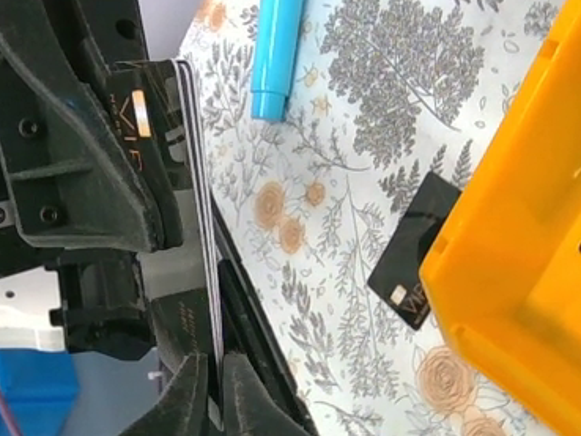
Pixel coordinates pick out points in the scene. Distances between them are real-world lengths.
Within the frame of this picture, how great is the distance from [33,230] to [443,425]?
26.3 centimetres

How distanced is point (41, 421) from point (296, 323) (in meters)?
0.509

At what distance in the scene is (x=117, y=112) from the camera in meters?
0.168

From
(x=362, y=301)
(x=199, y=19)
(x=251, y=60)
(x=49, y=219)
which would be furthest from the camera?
(x=199, y=19)

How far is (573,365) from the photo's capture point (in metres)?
0.301

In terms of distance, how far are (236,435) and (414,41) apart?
0.373 meters

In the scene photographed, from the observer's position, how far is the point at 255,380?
0.120 metres

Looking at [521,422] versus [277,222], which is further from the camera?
[277,222]

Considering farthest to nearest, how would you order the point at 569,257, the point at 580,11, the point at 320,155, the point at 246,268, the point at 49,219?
the point at 246,268, the point at 320,155, the point at 569,257, the point at 580,11, the point at 49,219

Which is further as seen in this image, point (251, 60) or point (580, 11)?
point (251, 60)

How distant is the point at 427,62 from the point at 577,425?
9.41 inches

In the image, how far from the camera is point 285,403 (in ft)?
1.566

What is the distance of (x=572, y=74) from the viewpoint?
0.267 meters

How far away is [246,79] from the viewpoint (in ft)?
1.875

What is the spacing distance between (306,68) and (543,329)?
280mm

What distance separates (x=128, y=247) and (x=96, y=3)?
0.083 meters

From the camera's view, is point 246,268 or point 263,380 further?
point 246,268

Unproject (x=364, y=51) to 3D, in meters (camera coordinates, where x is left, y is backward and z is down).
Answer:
(-0.050, -0.456, -0.116)

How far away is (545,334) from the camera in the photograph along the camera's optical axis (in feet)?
1.047

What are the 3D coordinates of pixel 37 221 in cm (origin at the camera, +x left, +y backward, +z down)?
(8.7, -20.5, 0.1)

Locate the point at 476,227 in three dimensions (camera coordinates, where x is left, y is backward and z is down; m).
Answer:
(-0.081, -0.282, 0.005)

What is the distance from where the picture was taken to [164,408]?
101 millimetres

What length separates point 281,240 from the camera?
0.501 metres
